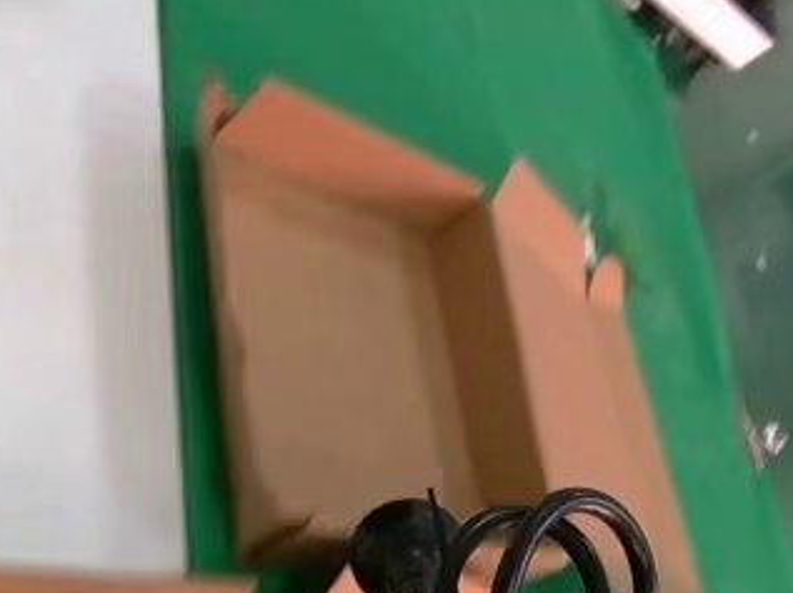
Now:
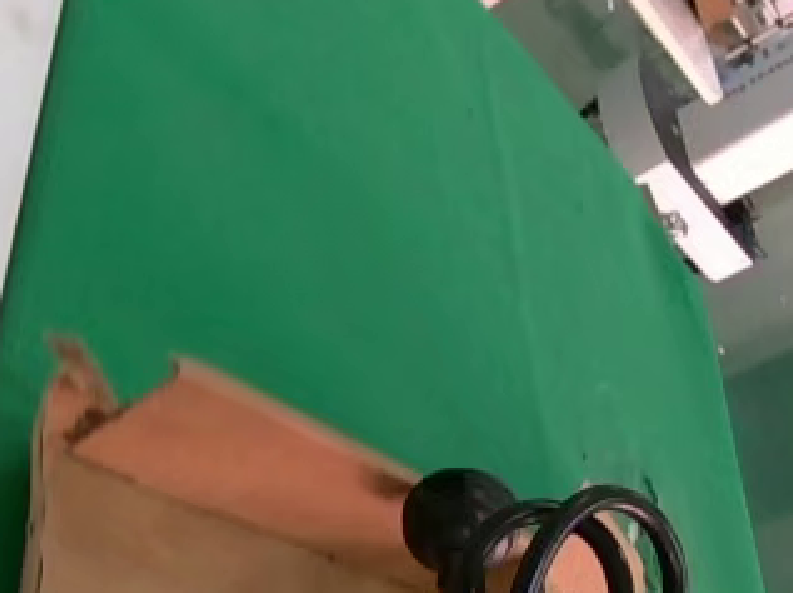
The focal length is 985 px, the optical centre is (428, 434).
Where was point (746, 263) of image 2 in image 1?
[766, 46]
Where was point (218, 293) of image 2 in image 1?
[277, 67]
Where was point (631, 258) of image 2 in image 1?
[585, 32]
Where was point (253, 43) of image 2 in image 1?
out of view
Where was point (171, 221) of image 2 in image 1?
[242, 27]
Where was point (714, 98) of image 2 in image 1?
out of view
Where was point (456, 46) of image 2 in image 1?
out of view
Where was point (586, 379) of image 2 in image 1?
[544, 119]
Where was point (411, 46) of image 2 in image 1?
out of view
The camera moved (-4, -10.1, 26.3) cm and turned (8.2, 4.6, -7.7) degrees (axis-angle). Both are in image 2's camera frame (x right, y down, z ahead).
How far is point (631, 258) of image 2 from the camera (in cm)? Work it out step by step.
In image 1: (585, 32)
Lens distortion: small
With the camera's turn undone = (585, 32) rotated by (-8.2, -4.6, 7.7) degrees = (540, 209)
Disparity in x = 540 − 631 = -91 px
Pixels from centre = 540 − 428 = 112 px
Depth = (focal length × move right − pixels from centre × move ahead) ÷ disparity = (985 × (-4) − 112 × 26.3) ÷ (-91) = (-3940 − 2945.6) ÷ (-91) = -6885.6 ÷ (-91) = 75.7 cm
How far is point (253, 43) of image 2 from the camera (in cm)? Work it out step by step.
In image 1: out of view, so can't triangulate
Estimated depth ≈ 44.1 cm
